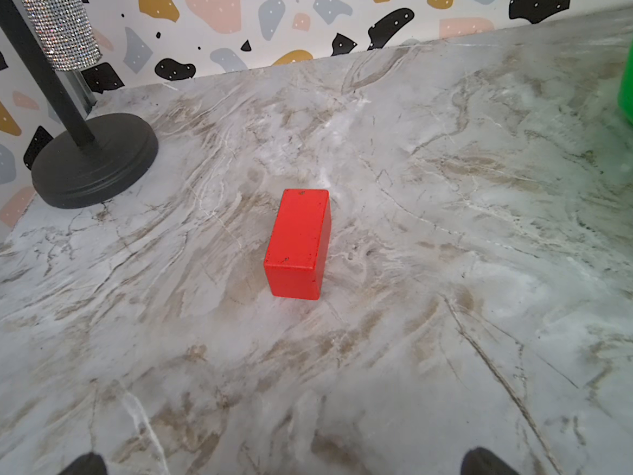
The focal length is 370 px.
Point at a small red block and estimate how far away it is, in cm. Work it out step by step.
Pixel: (295, 259)
Endpoints: (270, 238), (327, 247)
Span in pixels = √((327 − 270)² + (247 − 238)²) = 58 px
Actual span ≈ 3.1 cm
Distance from the camera = focal length × actual span ÷ span in pixels = 370 × 3.1 ÷ 58 = 19.8 cm
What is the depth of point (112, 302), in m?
0.232
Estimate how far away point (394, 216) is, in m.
0.237
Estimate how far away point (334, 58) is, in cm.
38.1
